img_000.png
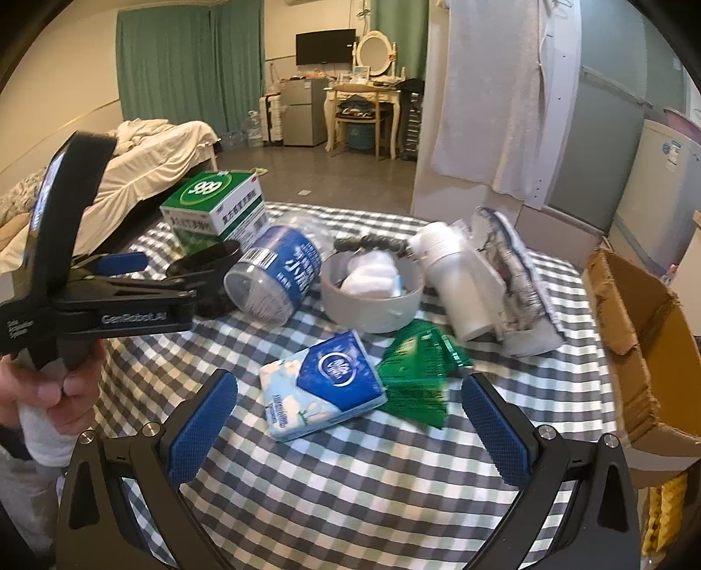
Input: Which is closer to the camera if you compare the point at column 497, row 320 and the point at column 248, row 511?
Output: The point at column 248, row 511.
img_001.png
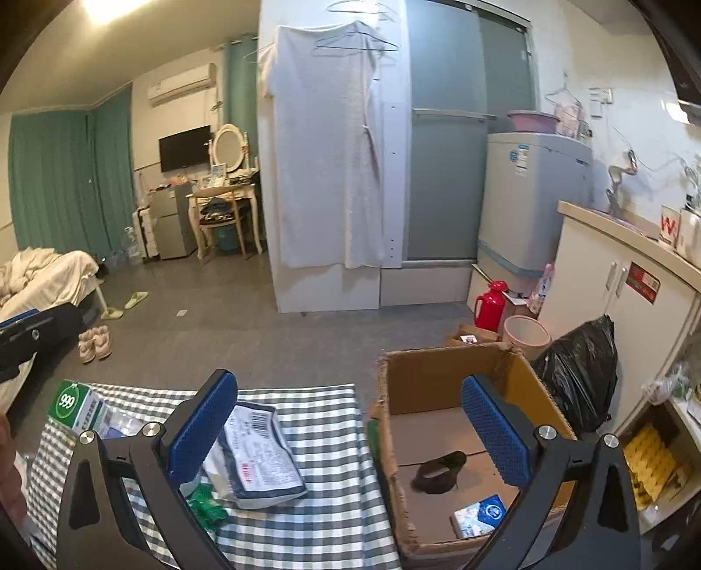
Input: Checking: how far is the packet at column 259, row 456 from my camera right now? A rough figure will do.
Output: Approx. 9 inches.
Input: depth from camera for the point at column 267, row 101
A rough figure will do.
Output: Approx. 40 inches.
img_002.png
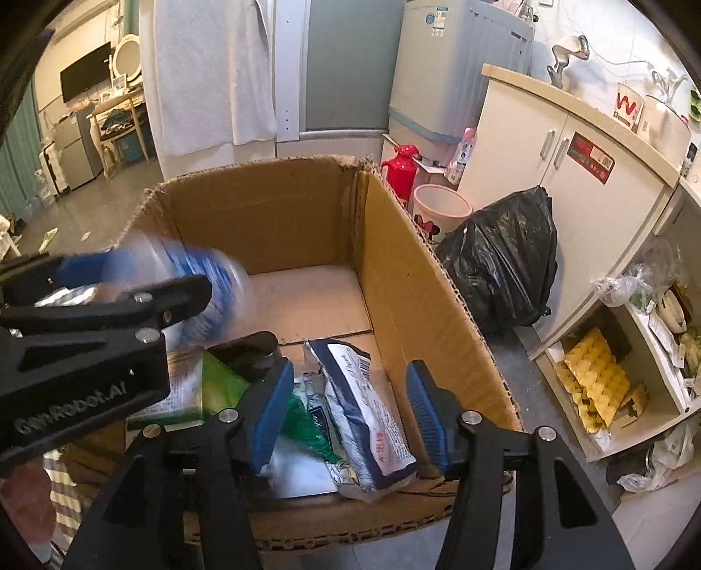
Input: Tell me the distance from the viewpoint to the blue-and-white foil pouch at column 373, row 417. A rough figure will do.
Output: Approx. 6 inches.
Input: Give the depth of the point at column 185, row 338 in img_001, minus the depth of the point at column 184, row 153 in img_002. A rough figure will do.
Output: 16 inches.
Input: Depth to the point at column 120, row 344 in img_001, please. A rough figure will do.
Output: Approx. 50 inches.
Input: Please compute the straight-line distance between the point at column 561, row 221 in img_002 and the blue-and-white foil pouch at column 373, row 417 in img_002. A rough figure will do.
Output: Approx. 30 inches.
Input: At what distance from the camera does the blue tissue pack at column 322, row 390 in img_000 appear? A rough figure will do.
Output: Approx. 6 inches.
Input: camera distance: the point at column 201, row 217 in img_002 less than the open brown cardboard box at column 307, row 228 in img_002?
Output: Yep.
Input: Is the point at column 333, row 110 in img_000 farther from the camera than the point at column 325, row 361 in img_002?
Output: Yep.
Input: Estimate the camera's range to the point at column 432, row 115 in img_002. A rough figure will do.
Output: Approx. 34 inches.
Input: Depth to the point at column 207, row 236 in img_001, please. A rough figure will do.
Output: Approx. 102 inches.
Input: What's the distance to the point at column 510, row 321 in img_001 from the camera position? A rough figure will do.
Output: Approx. 42 inches.
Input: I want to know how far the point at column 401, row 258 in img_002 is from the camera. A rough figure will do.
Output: Approx. 8 inches.
